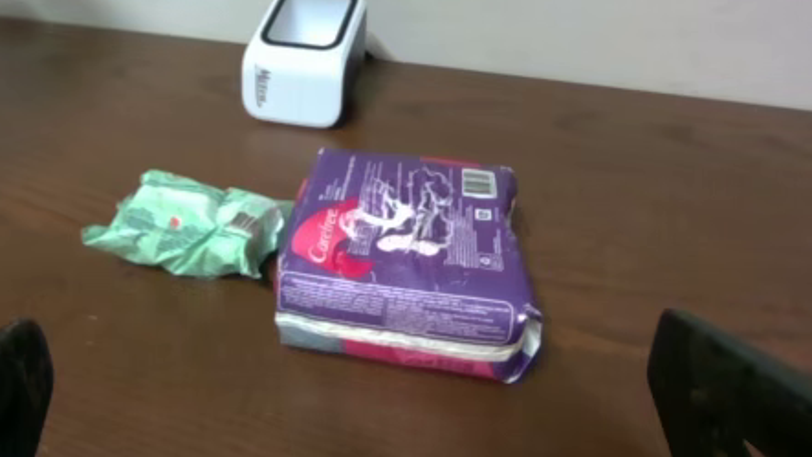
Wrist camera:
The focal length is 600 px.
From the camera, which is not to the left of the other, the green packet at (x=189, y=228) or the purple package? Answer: the purple package
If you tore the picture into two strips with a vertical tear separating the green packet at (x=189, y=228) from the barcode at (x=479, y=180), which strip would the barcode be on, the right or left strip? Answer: right
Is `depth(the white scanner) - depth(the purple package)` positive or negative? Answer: positive
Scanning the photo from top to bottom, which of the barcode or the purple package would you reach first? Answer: the barcode
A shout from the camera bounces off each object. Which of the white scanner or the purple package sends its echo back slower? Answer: the white scanner
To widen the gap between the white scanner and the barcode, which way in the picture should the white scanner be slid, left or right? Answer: left
